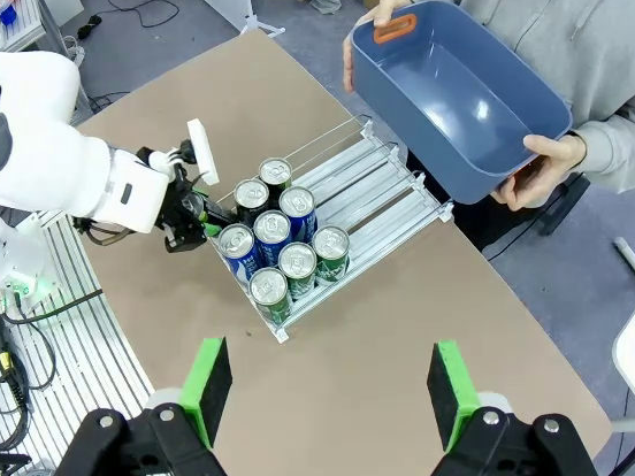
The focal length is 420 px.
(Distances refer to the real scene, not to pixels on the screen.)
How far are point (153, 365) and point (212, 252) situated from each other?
0.221 m

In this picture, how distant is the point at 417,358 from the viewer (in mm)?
639

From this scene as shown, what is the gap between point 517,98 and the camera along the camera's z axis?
0.531 metres

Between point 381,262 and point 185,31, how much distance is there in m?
2.107

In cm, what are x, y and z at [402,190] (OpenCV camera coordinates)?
(15.6, -8.8, 75.0)

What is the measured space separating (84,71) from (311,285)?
2.253 m

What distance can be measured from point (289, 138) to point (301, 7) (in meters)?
1.836

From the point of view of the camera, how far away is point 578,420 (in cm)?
58.8

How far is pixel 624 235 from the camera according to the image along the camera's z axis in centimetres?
169.8

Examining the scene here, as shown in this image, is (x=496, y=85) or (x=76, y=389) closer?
(x=496, y=85)

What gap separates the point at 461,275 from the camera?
693 mm

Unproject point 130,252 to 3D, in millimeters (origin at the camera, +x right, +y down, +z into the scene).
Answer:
(-344, 27, 711)

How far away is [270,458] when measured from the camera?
0.579 m

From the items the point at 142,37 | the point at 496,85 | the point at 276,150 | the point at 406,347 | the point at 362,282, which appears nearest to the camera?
the point at 496,85

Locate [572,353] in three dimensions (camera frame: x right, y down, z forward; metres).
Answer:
(1.098, 0.500, 1.506)

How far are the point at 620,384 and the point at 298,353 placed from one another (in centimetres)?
169.6

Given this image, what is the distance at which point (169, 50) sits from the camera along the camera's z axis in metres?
2.088

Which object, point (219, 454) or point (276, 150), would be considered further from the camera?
point (276, 150)

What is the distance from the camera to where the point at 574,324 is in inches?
60.98

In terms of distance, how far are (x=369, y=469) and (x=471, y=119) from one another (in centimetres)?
55.3

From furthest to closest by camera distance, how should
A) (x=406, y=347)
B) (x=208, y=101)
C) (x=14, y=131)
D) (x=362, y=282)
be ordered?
(x=208, y=101)
(x=362, y=282)
(x=406, y=347)
(x=14, y=131)

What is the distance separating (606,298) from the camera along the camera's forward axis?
62.49 inches

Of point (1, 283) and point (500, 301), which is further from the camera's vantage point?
point (1, 283)
